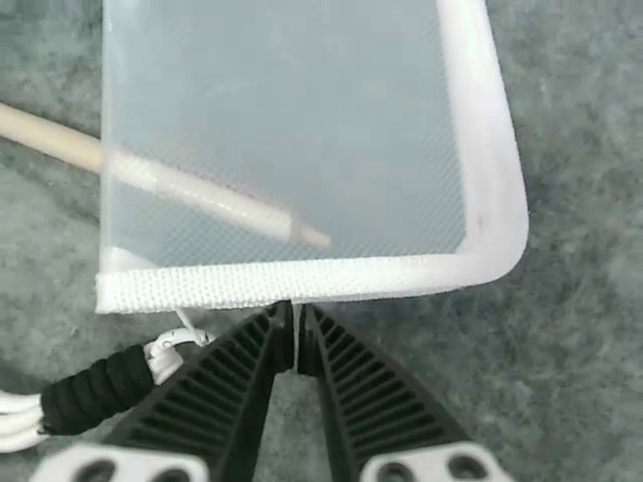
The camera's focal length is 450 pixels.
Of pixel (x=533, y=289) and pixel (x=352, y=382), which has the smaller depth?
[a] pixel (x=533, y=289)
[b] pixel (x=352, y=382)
[b] pixel (x=352, y=382)
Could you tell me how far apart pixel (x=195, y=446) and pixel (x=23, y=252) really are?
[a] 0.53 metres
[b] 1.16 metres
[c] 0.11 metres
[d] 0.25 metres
[c] 0.11 metres
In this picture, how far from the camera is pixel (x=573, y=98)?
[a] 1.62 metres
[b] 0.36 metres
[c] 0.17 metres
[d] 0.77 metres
[c] 0.17 metres
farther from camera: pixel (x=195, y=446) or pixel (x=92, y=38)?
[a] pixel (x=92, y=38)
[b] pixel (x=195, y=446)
[a] pixel (x=92, y=38)
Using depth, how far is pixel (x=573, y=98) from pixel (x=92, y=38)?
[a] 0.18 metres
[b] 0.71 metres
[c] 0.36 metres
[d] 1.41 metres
[a] 0.18 metres
